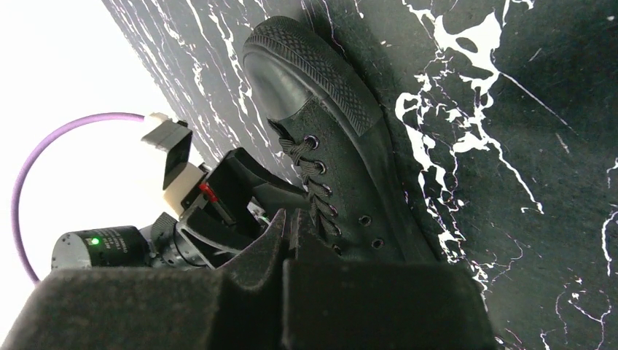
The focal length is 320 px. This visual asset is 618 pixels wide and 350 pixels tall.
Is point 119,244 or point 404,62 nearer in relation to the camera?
point 404,62

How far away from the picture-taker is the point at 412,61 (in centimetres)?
15.4

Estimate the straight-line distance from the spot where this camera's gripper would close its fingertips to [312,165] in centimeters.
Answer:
5.2

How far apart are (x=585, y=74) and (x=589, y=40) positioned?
1.2cm

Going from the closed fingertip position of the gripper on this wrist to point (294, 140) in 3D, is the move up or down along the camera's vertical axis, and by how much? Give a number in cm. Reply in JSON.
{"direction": "up", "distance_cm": 4.1}

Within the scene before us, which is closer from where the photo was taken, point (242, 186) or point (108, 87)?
point (242, 186)

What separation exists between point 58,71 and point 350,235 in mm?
613

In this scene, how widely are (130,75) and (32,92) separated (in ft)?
0.51

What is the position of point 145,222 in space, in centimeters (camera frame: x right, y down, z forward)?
(-36.2, 9.6, 69.3)

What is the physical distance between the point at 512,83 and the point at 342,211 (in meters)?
0.11

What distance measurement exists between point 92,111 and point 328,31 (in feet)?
1.91

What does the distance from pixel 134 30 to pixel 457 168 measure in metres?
0.52

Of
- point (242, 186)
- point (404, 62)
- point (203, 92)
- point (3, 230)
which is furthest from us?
point (3, 230)

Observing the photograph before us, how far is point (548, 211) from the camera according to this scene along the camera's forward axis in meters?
0.15

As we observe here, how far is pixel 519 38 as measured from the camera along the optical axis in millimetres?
115

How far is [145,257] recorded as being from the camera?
28.3cm

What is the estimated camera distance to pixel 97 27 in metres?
0.56

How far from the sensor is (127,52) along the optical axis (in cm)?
59.1

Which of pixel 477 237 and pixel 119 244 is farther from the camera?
pixel 119 244

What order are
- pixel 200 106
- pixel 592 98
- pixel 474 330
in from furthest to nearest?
pixel 200 106 > pixel 592 98 > pixel 474 330

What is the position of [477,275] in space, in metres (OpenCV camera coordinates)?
(0.117, 0.068, 0.219)

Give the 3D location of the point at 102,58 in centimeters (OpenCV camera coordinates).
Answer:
(-38.0, -21.9, 57.3)

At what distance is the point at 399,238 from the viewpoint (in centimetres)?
21.5

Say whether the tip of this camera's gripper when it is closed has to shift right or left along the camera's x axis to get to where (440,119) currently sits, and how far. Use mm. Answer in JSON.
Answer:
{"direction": "right", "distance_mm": 76}

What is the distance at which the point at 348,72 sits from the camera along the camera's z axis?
17.5 cm

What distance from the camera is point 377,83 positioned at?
180 millimetres

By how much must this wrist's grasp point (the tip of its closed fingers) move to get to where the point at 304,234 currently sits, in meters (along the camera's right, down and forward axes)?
(0.006, 0.001, -0.044)
